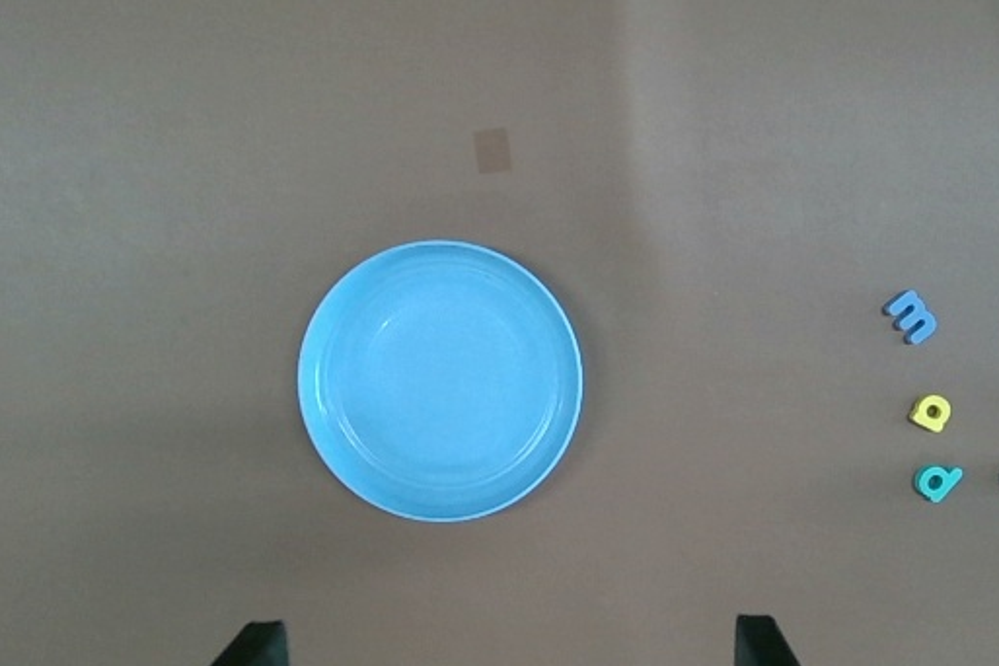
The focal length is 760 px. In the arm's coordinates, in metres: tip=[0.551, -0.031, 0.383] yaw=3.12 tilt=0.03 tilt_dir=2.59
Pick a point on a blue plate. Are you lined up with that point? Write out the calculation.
Blue plate: at (437, 367)
Going straight down, the gripper lands at: (537, 380)
Gap right in the picture ≈ -0.071 m
Gap up in the picture ≈ 0.011 m
Picture right, in the arm's axes = (cos(yaw), sin(yaw)) = (cos(3.12), sin(3.12)) = (-1.000, 0.022)
Picture up, in the arm's axes = (-sin(yaw), cos(yaw)) = (-0.022, -1.000)
Move = gap right · picture right + gap up · picture up = -0.071 · (-1.000, 0.022) + 0.011 · (-0.022, -1.000) = (0.071, -0.013) m
Target = tip + move = (0.551, -0.031) + (0.071, -0.013) = (0.622, -0.044) m
Distance to move = √(0.071² + (-0.013)²) = 0.072 m
Lined up (within 0.02 m)? 0.072 ≥ 0.02, so no
